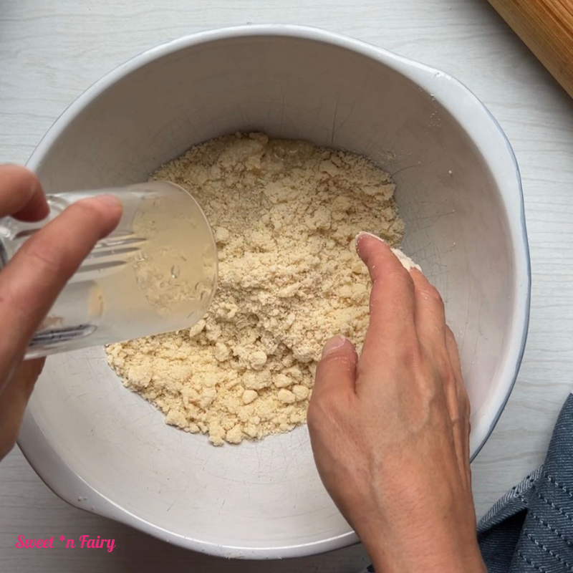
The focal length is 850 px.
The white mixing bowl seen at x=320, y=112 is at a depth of 47.4 cm.
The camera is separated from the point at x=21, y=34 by 49.4 cm.
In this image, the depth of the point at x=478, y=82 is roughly 49.3 cm.
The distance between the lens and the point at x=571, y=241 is 49.0 cm.
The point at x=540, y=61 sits 49.2 cm from the camera.
